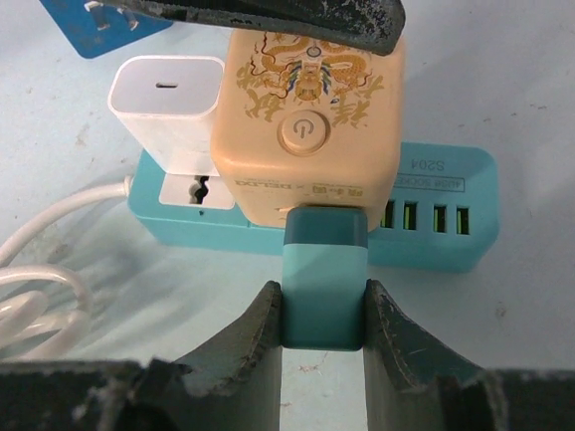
**Question:** To nest the teal power strip onto the teal plug block at 326,254, which horizontal direction must the teal power strip move as the camera sees it: left or right?
**Answer:** left

**Question:** Shove the white charger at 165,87 away from the teal power strip: does it go left or right in this picture?
**Answer:** left

**Question:** Pushing the white charger rightward: does that bring it nearer the image centre?
**Answer:** yes

